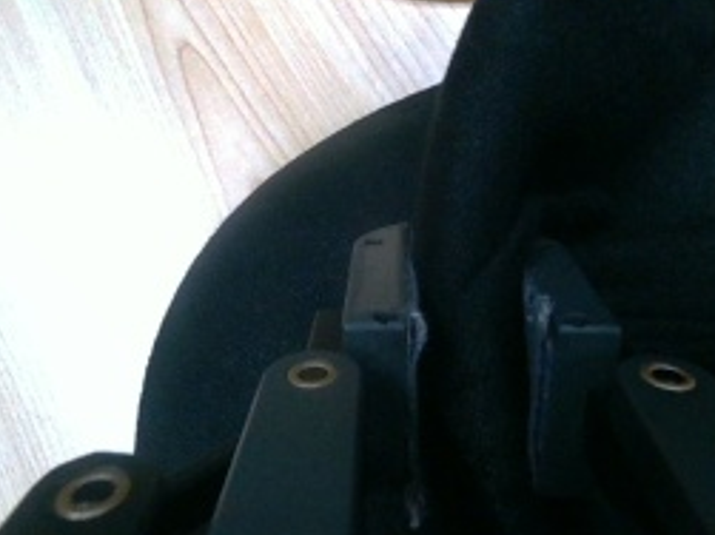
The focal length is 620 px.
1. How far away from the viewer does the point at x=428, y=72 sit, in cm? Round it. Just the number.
21
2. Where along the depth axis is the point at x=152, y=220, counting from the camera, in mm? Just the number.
208
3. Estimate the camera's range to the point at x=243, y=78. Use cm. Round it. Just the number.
22
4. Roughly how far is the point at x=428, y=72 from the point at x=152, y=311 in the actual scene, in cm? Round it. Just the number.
12
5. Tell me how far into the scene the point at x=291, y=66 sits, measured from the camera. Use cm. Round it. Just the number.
22
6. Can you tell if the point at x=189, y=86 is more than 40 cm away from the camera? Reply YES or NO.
NO
